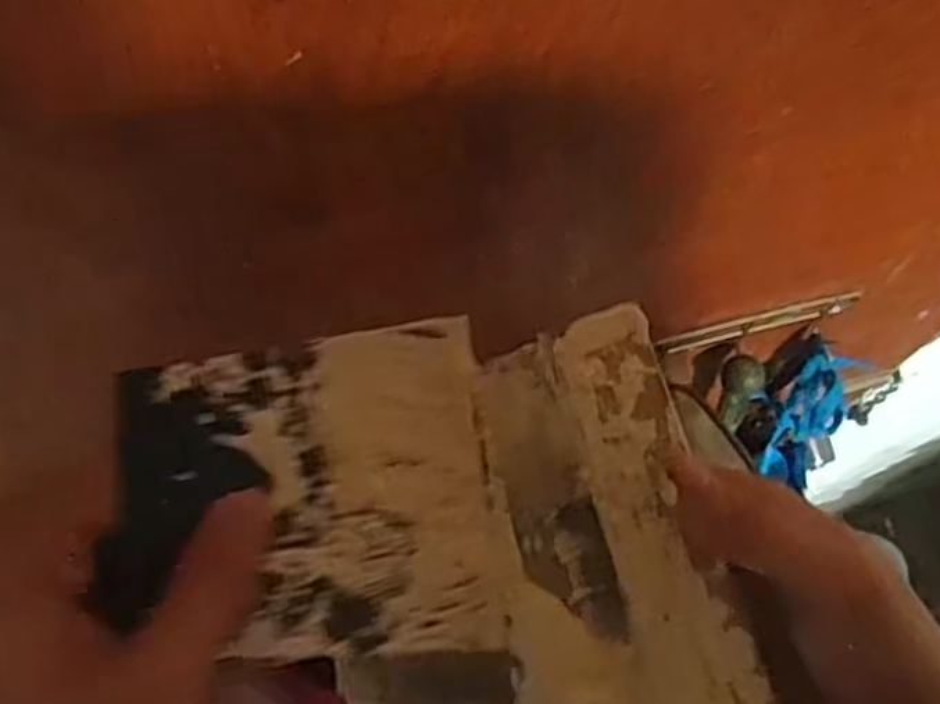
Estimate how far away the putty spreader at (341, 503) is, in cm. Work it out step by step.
Endpoints: (314, 339), (368, 654)
Physical size ≈ 8.6 cm
Apparent size = sqrt((368 - 314)^2 + (654 - 339)^2) = 320 px
Focal length ≈ 930 px
Depth = focal length * physical size / apparent size = 930 * 8.6 / 320 = 25.0 cm
